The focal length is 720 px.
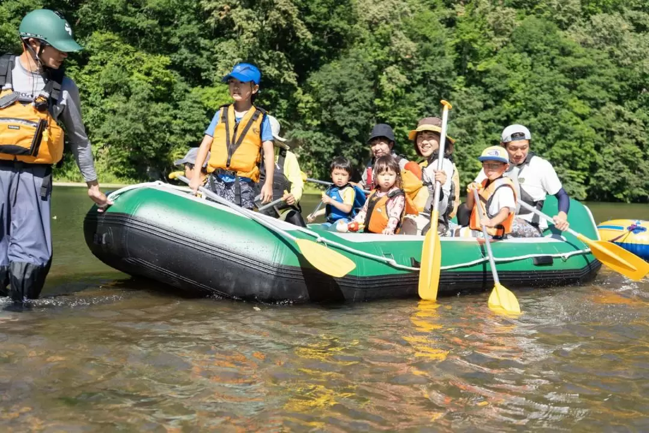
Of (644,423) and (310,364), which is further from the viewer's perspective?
(310,364)

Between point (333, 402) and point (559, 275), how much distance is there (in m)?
3.87

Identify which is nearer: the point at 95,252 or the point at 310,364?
the point at 310,364

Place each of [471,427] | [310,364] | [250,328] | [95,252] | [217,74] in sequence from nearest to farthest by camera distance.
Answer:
[471,427] → [310,364] → [250,328] → [95,252] → [217,74]

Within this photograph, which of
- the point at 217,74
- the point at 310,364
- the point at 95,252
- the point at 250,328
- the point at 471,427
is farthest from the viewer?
the point at 217,74

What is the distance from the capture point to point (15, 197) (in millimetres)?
4074

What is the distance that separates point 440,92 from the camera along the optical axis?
2988 centimetres

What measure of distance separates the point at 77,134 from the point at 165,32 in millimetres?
24334

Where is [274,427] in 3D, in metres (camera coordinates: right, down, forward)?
(-0.19, 0.80, 2.71)

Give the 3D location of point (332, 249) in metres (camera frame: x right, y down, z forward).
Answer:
(0.05, 0.22, 4.77)

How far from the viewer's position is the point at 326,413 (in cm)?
288

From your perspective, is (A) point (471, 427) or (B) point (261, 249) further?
(B) point (261, 249)

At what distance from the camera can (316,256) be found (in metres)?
4.54

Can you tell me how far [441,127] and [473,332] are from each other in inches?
94.9

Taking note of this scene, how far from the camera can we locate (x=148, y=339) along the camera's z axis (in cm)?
376

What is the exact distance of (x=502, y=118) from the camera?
101 feet

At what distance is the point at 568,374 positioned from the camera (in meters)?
3.50

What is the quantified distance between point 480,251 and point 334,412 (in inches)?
126

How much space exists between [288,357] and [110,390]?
0.93 m

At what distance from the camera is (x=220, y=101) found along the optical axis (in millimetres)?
25734

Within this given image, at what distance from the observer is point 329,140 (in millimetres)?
27094

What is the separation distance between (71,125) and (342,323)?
1996 millimetres

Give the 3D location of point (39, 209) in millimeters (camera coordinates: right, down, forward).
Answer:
(-1632, -40, 4109)
